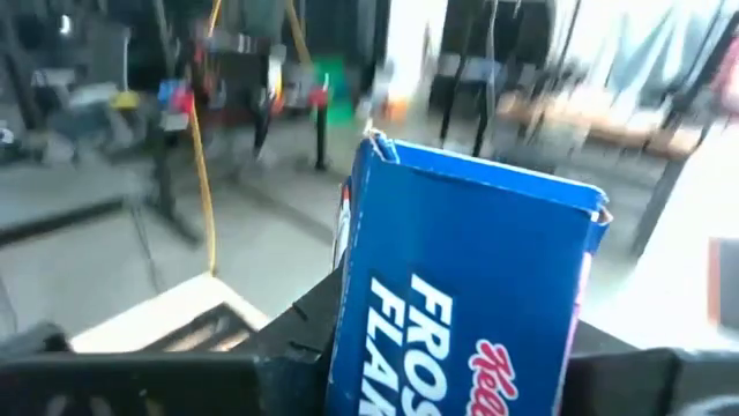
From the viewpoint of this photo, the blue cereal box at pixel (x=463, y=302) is 5.7 centimetres away.
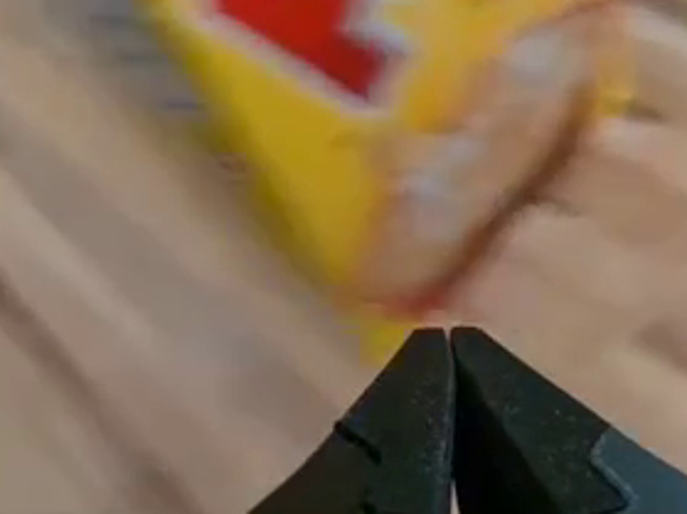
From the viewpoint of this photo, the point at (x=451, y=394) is 8.4 centimetres away.
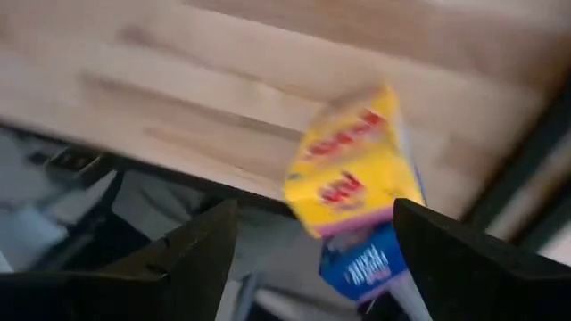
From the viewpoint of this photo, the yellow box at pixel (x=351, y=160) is 15.2 centimetres away.
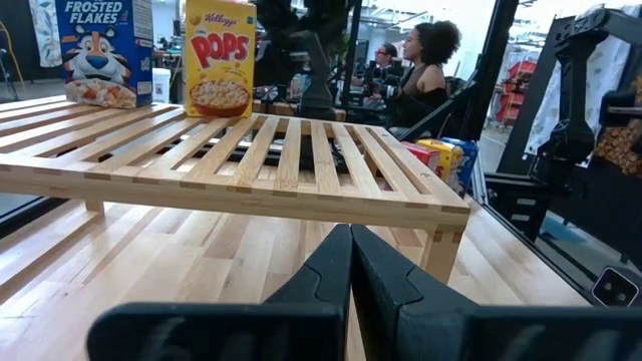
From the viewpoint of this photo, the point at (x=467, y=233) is 54.7 centimetres away.
